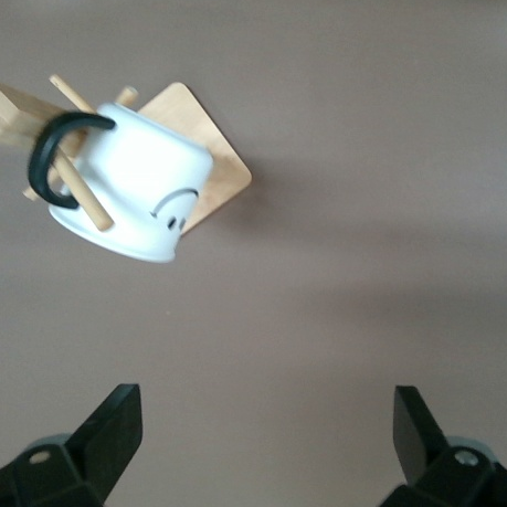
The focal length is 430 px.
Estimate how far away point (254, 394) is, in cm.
59.4
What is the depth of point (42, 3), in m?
0.554
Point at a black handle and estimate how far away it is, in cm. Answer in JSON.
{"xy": [60, 126], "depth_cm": 25.3}
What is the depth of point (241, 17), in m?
0.552
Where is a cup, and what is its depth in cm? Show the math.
Location: (148, 172)
Edge pixels: (87, 239), (142, 116)
Apparent span = √((142 - 87)² + (239 - 116)²) = 135 px
True span ≈ 8.7 cm
Depth = focal length × true span / apparent span = 430 × 8.7 / 135 = 27.7 cm
